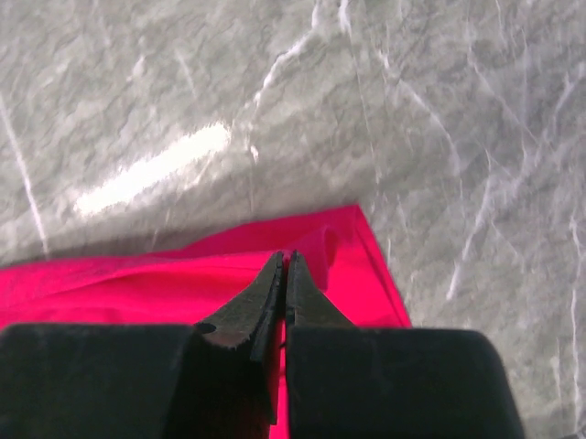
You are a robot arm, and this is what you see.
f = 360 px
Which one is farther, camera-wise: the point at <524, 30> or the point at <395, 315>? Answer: The point at <395, 315>.
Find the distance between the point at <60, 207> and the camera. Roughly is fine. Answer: Roughly 24 cm.
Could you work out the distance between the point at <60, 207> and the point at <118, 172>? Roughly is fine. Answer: Roughly 5 cm.
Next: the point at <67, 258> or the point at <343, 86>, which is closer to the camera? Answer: The point at <343, 86>.
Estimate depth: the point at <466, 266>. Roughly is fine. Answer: Roughly 23 cm.
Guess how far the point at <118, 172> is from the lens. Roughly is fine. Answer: Roughly 23 cm.
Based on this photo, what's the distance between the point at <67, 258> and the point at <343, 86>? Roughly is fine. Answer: Roughly 22 cm.
